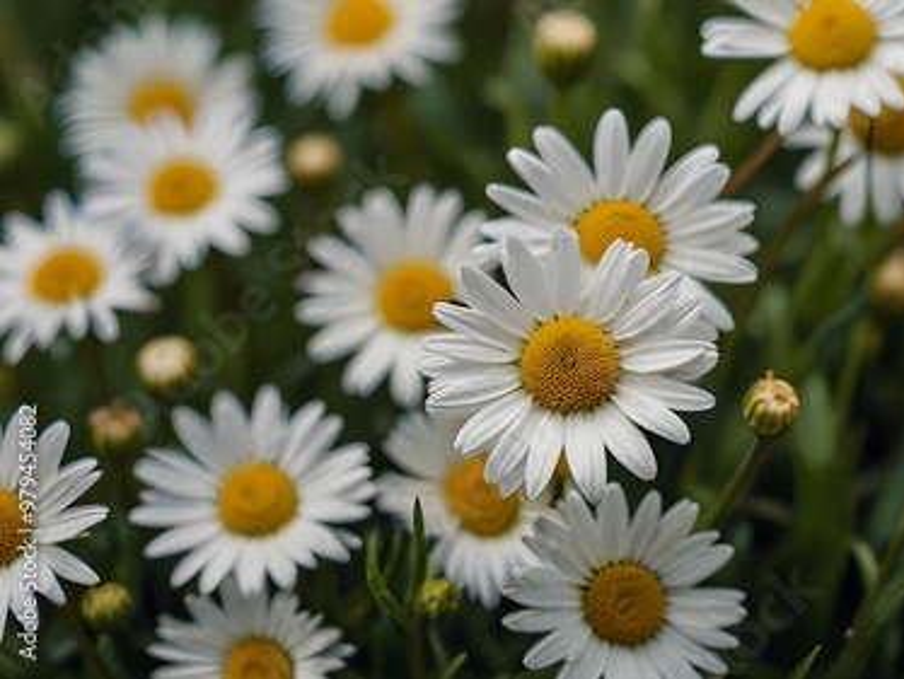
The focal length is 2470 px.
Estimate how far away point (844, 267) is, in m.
0.46
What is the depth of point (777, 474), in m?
0.46
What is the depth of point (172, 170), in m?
0.47
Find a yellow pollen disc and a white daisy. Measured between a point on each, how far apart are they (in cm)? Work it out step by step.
Yellow pollen disc: at (569, 366), depth ≈ 36.7 cm
White daisy: at (566, 363), depth ≈ 36.7 cm
Gap in the image plane ≈ 0.1 cm
Depth gap = 36.7 - 36.7 = 0.0 cm
Total distance = √(gap in the image plane² + depth gap²) = √(0.1² + 0.0²) = 0.1 cm
